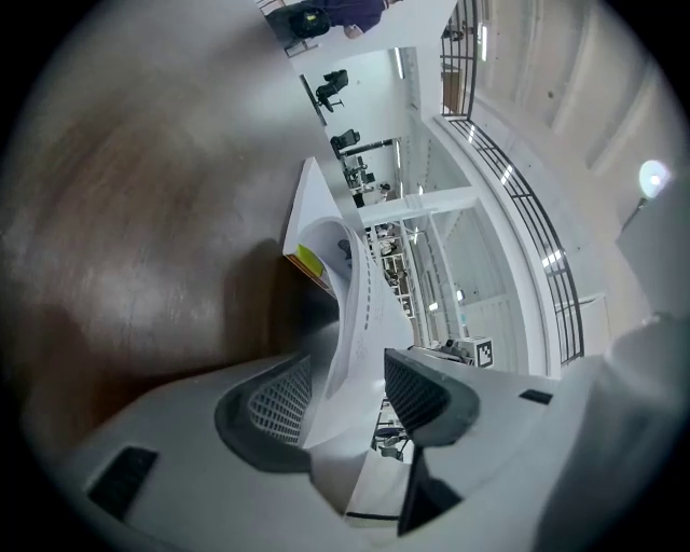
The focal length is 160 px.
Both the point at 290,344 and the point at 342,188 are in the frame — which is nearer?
the point at 290,344

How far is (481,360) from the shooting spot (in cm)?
24.1

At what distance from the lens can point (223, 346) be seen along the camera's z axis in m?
0.07

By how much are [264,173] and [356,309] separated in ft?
0.47

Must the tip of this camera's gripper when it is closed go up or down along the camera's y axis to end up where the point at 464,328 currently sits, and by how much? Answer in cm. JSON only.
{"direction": "down", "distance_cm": 60.7}

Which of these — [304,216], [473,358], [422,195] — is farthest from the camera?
[422,195]

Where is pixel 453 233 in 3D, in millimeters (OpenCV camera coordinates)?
(2684, -1006, 3667)

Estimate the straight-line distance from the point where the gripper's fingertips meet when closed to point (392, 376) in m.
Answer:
0.03

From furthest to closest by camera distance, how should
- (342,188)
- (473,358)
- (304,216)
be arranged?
(342,188) → (473,358) → (304,216)

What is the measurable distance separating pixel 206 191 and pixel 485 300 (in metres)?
3.57

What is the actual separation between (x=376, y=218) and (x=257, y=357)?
2.46m

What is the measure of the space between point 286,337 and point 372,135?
587.3 cm

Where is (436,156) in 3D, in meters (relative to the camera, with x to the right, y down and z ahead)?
(2.197, -2.899, 3.257)

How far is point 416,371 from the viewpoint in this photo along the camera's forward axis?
0.206 ft

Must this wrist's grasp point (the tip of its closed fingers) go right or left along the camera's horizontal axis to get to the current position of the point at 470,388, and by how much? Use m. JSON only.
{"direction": "right", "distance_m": 0.034}

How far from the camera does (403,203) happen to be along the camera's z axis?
225.3 centimetres

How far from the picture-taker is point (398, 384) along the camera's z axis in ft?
0.25

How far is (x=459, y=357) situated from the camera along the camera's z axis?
0.876 feet

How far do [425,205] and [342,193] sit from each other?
2176 millimetres

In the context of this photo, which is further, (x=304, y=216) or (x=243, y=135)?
(x=304, y=216)

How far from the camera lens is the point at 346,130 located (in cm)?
387.5

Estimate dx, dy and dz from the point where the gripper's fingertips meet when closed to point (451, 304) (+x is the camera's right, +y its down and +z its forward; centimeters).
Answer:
(133.9, 36.2, 178.8)

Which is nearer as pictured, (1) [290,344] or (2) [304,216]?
(1) [290,344]

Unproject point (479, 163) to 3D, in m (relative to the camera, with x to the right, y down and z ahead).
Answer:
(2.247, -1.880, 2.011)

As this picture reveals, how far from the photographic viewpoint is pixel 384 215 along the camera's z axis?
2299 mm

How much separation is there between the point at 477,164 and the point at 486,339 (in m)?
3.28

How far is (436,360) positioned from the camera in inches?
2.72
